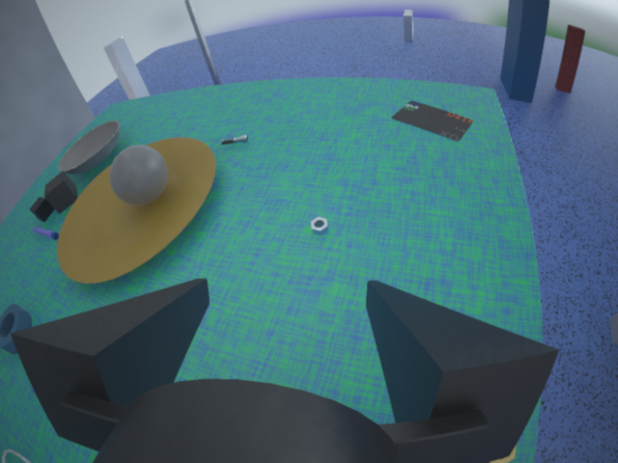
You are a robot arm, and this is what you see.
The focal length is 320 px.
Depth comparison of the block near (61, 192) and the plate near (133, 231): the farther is the block.
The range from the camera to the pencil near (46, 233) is 13 in.
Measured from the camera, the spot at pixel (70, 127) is 24 in away.
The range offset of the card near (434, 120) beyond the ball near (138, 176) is 2 in.
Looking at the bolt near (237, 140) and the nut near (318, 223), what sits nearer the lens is the nut.
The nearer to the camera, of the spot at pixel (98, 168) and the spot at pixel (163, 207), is the spot at pixel (163, 207).
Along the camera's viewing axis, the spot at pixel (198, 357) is 8 in out.
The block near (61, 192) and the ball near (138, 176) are 8 in apart.
